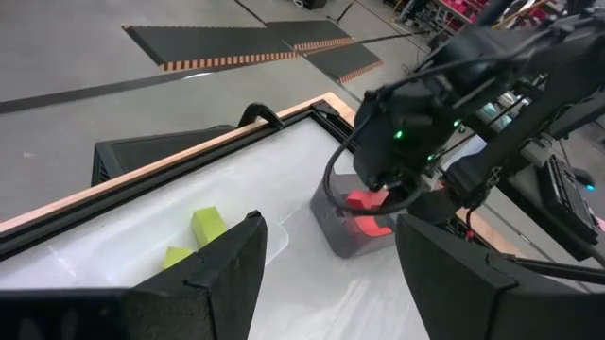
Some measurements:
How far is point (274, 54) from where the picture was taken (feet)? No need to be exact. Approximately 9ft.
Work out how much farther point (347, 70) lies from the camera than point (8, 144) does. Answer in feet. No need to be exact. Approximately 7ft.
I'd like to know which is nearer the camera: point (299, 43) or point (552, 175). Point (552, 175).
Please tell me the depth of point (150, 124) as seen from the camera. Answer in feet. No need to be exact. Approximately 5ft.
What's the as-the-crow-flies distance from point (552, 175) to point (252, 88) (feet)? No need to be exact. Approximately 6ft.
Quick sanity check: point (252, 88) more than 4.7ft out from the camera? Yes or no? Yes.
